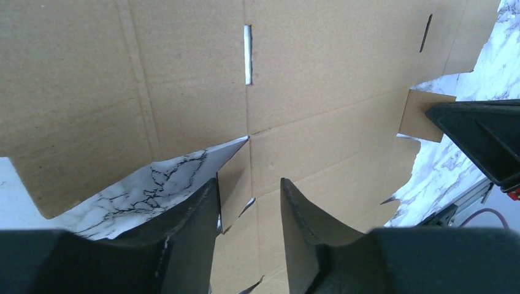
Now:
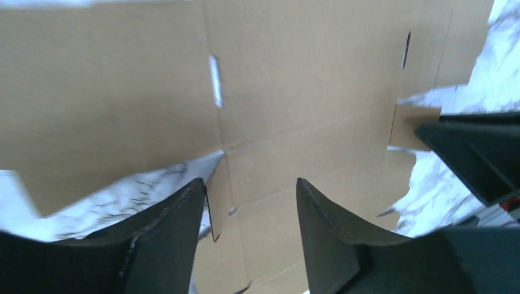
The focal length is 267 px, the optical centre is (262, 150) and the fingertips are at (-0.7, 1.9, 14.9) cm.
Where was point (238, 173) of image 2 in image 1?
[260, 160]
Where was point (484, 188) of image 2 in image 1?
[494, 168]
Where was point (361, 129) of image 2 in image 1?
[377, 114]
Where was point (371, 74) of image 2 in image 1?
[393, 55]
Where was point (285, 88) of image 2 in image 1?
[315, 66]
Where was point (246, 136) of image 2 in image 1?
[271, 120]
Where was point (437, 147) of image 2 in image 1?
[449, 128]
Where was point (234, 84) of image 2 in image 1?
[266, 59]
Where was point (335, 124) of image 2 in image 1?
[356, 107]
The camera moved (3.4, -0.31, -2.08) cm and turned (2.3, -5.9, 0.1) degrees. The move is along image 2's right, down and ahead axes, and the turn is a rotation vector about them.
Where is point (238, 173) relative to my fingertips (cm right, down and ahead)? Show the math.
Match in image 1: (260, 160)
Lens distortion: small
Corrected for the turn = (260, 160) rotated by (-2.3, 5.9, -0.1) degrees = (288, 171)
Shift in x = 288 − 238 = 50 px
Pixels from centre = 288 − 262 = 26 px
Depth = (focal length × move right − pixels from centre × move ahead) ÷ shift = (267 × 3.4 − 26 × (-2.08)) ÷ 50 = (907.8 − (-54.08)) ÷ 50 = 961.88 ÷ 50 = 19.2 cm
Right of the camera = (x − centre x) × depth ÷ focal length = (238 − 262) × 19.2 ÷ 267 = -1.7 cm
Down from the camera = (y − centre y) × depth ÷ focal length = (173 − 150) × 19.2 ÷ 267 = 1.7 cm
From the fingertips = (right, down, depth) − fingertips = (-1.7, 1.7, 19.2) − (-0.7, 1.9, 14.9) = (-1.0, -0.2, 4.3) cm
Between the fingers? no
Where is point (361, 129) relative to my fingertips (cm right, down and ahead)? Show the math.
Match in image 1: (377, 114)
Lens distortion: small
Corrected for the turn = (377, 114) rotated by (-2.3, 5.9, -0.1) degrees = (411, 123)
Shift in x = 411 − 361 = 50 px
Pixels from centre = 411 − 262 = 149 px
Depth = (focal length × move right − pixels from centre × move ahead) ÷ shift = (267 × 3.4 − 149 × (-2.08)) ÷ 50 = (907.8 − (-309.92)) ÷ 50 = 1217.72 ÷ 50 = 24.4 cm
Right of the camera = (x − centre x) × depth ÷ focal length = (361 − 262) × 24.4 ÷ 267 = 9.0 cm
Down from the camera = (y − centre y) × depth ÷ focal length = (129 − 150) × 24.4 ÷ 267 = -1.9 cm
From the fingertips = (right, down, depth) − fingertips = (9.0, -1.9, 24.4) − (-0.7, 1.9, 14.9) = (9.7, -3.8, 9.5) cm
Between the fingers? no
